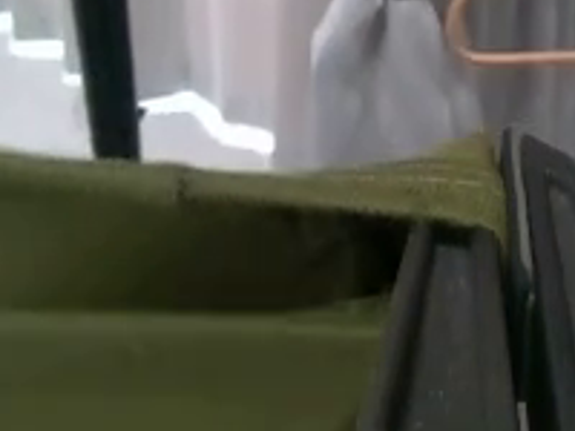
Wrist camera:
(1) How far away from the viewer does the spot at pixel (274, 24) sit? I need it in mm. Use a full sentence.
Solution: The range from the camera to the spot at pixel (274, 24) is 1544 millimeters.
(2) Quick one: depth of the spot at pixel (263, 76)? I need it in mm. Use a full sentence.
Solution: The estimated depth of the spot at pixel (263, 76) from the camera is 1655 millimeters.
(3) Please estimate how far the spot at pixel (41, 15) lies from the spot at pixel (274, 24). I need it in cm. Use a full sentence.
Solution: The straight-line distance between the spot at pixel (41, 15) and the spot at pixel (274, 24) is 60.7 centimeters.
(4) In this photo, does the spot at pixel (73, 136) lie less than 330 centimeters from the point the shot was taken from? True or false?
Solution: true
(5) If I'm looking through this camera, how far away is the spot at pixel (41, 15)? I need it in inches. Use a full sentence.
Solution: The z-distance from the camera to the spot at pixel (41, 15) is 75.9 inches.
